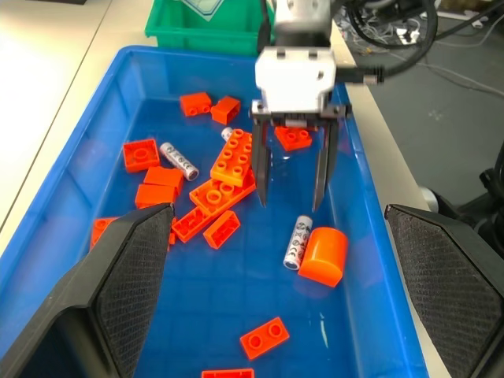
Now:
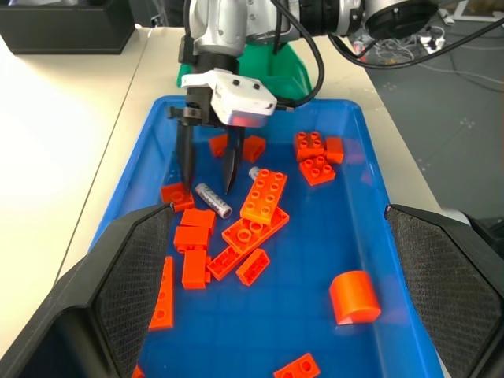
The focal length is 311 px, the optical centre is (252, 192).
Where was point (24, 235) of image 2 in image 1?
out of view
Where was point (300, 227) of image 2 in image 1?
[273, 191]
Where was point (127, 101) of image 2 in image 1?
[89, 54]
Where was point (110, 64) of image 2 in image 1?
[72, 13]
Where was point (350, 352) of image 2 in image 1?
[321, 316]
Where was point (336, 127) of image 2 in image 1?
hidden
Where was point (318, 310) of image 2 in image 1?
[289, 275]
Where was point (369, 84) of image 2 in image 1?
[349, 57]
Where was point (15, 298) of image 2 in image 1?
out of view
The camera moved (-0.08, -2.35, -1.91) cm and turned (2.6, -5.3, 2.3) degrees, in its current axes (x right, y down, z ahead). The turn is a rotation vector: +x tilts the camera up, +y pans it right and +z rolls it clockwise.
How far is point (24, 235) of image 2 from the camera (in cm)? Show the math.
Match in image 1: out of view, so can't triangulate
Depth ≈ 30.1 cm
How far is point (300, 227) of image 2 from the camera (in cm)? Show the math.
Match in image 1: (273, 191)
Lens distortion: small
Without the rotation = (273, 191) rotated by (-2.6, 5.3, -2.3) degrees = (302, 204)
Shift in y = 204 − 227 = -23 px
Pixels from centre = 204 − 192 = 12 px
Depth = (focal length × move down − pixels from centre × move ahead) ÷ shift = (311 × (-2.35) − 12 × (-1.91)) ÷ (-23) = (-730.85 − (-22.92)) ÷ (-23) = -707.93 ÷ (-23) = 30.8 cm
